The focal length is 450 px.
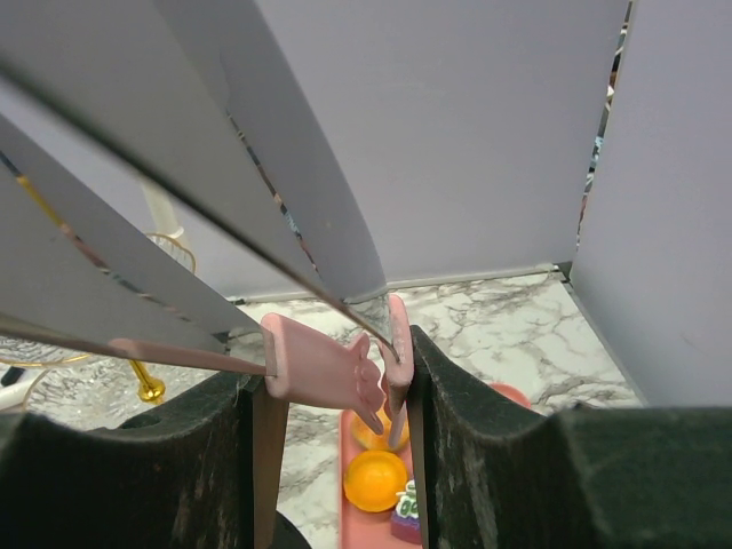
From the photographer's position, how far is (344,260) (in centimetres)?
9.5

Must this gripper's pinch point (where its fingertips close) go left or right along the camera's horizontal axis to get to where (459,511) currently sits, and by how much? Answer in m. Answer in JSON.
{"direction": "right", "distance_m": 0.018}

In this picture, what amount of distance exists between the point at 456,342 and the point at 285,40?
43.9 centimetres

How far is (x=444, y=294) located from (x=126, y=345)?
0.653m

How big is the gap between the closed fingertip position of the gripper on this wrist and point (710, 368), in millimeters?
484

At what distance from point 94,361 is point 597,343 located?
2.216 ft

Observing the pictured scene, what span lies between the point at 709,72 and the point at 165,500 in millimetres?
560

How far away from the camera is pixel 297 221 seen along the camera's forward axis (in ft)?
0.254

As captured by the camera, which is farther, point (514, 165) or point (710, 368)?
point (514, 165)

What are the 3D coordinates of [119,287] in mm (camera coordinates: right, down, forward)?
(-35, 1, 62)

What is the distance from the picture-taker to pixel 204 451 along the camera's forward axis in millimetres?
63

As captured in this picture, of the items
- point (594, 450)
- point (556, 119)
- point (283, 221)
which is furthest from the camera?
point (556, 119)

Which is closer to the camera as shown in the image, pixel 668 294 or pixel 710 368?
pixel 710 368

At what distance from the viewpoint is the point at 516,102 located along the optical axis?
59.1 centimetres

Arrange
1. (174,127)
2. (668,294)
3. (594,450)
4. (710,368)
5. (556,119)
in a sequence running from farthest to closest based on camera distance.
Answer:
(556,119)
(668,294)
(710,368)
(174,127)
(594,450)

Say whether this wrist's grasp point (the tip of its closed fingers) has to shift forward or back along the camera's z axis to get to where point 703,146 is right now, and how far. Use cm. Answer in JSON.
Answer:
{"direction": "forward", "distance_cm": 29.3}

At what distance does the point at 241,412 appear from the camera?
84mm

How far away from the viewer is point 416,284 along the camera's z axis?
28.49 inches

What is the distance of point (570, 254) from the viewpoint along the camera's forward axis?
746 millimetres

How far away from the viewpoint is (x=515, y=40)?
21.42 inches

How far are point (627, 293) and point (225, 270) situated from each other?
1.920 feet

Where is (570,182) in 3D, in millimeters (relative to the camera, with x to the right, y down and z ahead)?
(301, -143, 670)

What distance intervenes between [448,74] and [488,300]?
1.063 ft

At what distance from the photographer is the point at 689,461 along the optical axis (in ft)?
0.100

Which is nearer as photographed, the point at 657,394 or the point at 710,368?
the point at 710,368

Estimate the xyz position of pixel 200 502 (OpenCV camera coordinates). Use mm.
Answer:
(-24, 31, 62)

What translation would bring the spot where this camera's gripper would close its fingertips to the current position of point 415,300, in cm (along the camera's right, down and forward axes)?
(7.7, 1.5, 54.4)
